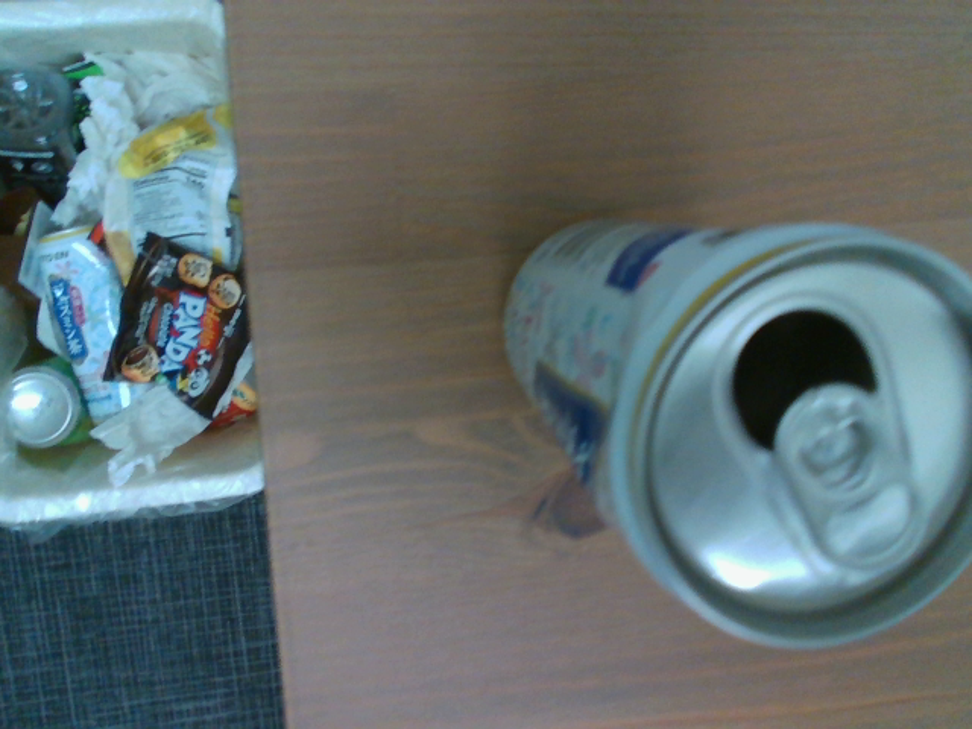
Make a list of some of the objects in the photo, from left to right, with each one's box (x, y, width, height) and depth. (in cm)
1. clear plastic bottle: [0, 67, 76, 140]; 65.2 cm
2. crumpled white tissue: [91, 384, 119, 104]; 65.8 cm
3. yellow white plastic wrapper: [103, 105, 137, 177]; 62.6 cm
4. brown panda snack wrapper: [105, 234, 144, 185]; 65.9 cm
5. open aluminum can: [506, 220, 466, 429]; 12.9 cm

